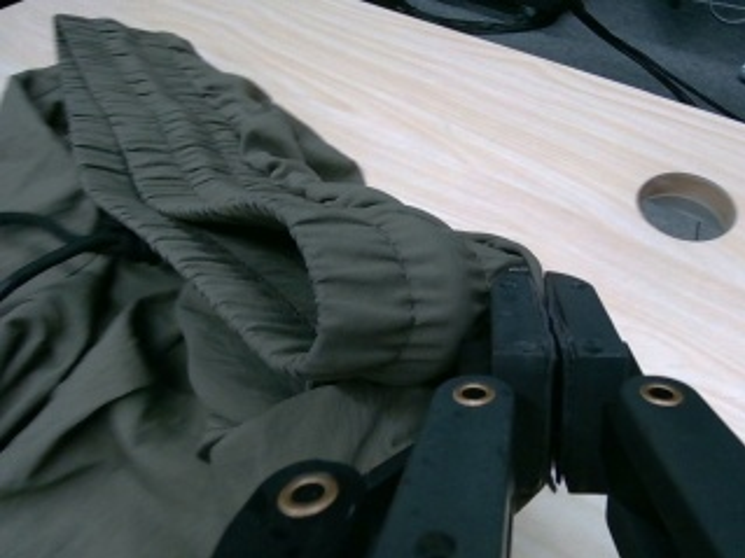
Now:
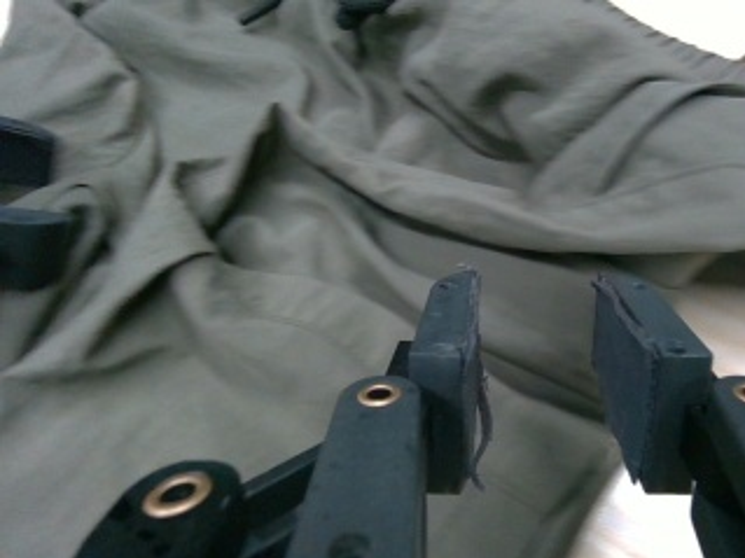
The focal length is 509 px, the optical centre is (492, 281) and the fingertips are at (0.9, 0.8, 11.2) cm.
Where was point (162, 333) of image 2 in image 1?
[97, 451]
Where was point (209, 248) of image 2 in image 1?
[147, 383]
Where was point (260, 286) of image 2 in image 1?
[189, 409]
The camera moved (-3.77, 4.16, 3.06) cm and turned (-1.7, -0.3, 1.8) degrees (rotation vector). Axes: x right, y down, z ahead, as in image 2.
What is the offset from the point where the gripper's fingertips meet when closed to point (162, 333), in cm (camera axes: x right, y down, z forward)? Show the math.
Same point in image 1: (97, 451)
Lens distortion: small
Without the rotation = (97, 451) rotated by (1.7, 0.3, -1.8) degrees = (110, 446)
Parallax in y = 446 - 333 = 113 px
Pixels from centre = 446 - 281 = 165 px
Depth = (focal length * move down - pixels from centre * move ahead) / parallax = (509 * 4.16 - 165 * 3.06) / 113 = (2117.44 - 504.9) / 113 = 1612.54 / 113 = 14.3 cm
Right of the camera = (x - centre x) * depth / focal length = (162 - 492) * 14.3 / 509 = -9.3 cm
Down from the camera = (y - centre y) * depth / focal length = (333 - 281) * 14.3 / 509 = 1.5 cm
From the fingertips = (right, down, depth) - fingertips = (-9.3, 1.5, 14.3) - (0.9, 0.8, 11.2) = (-10.2, 0.7, 3.1) cm
Would closing now pinch that exact spot? no
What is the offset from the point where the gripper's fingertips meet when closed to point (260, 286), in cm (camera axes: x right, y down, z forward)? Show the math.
Same point in image 1: (189, 409)
Lens distortion: small
Without the rotation = (189, 409) rotated by (1.7, 0.3, -1.8) degrees = (199, 402)
Parallax in y = 402 - 286 = 116 px
Pixels from centre = 402 - 281 = 121 px
Depth = (focal length * move down - pixels from centre * move ahead) / parallax = (509 * 4.16 - 121 * 3.06) / 116 = (2117.44 - 370.26) / 116 = 1747.18 / 116 = 15.1 cm
Right of the camera = (x - centre x) * depth / focal length = (260 - 492) * 15.1 / 509 = -6.9 cm
Down from the camera = (y - centre y) * depth / focal length = (286 - 281) * 15.1 / 509 = 0.1 cm
From the fingertips = (right, down, depth) - fingertips = (-6.9, 0.1, 15.1) - (0.9, 0.8, 11.2) = (-7.8, -0.7, 3.9) cm
Would closing now pinch that exact spot? no
